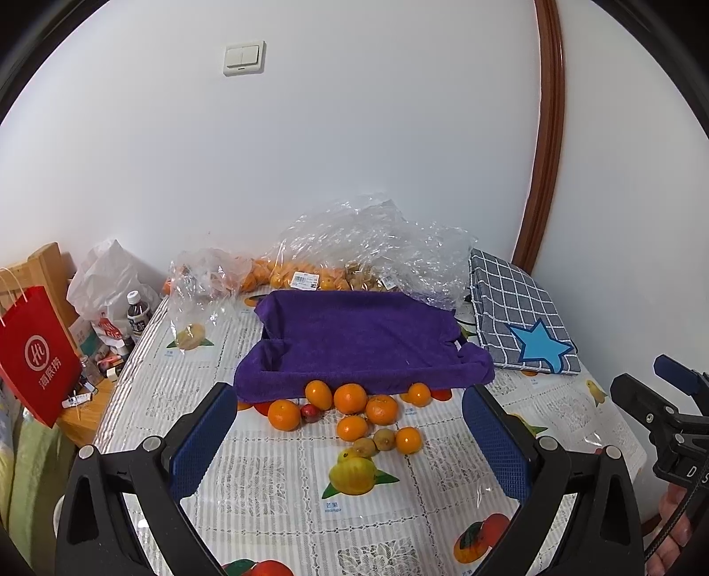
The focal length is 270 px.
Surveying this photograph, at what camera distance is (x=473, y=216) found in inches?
26.38

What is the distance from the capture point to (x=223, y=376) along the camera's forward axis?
0.362 m

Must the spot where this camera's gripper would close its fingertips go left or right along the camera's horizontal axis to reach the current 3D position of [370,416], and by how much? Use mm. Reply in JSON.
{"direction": "right", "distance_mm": 25}

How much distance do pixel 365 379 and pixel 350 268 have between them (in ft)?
1.016

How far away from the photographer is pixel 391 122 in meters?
0.514

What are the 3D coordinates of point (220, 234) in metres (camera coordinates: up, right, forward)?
(0.178, -0.316, 0.595)

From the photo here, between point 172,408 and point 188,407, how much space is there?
2.6cm

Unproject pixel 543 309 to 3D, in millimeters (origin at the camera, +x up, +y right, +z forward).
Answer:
(-6, 457, 528)

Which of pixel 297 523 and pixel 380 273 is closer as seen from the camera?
pixel 297 523

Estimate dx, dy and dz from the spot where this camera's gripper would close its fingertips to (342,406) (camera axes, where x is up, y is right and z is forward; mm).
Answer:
(-88, -9, 191)

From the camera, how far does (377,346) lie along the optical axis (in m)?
0.447

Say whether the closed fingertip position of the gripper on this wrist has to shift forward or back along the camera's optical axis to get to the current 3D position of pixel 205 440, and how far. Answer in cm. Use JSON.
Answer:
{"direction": "back", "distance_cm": 5.4}

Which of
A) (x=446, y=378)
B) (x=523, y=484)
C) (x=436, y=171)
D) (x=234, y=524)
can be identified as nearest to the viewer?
(x=523, y=484)

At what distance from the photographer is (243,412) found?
31.7cm

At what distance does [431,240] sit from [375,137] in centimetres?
28.6

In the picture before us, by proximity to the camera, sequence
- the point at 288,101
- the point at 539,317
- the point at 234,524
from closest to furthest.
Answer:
the point at 234,524 → the point at 288,101 → the point at 539,317

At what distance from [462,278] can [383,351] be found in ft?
0.800

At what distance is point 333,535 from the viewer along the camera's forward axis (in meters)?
0.202

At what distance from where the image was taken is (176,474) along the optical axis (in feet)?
0.182

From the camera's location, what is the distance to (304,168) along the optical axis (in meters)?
0.548

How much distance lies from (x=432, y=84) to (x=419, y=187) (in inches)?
10.84

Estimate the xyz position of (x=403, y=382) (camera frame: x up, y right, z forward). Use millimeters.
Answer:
(-104, 75, 366)

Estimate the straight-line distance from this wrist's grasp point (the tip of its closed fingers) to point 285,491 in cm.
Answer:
20.6

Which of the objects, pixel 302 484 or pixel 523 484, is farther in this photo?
pixel 302 484

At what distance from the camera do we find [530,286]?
1.886 feet

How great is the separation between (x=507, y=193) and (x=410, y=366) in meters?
0.595
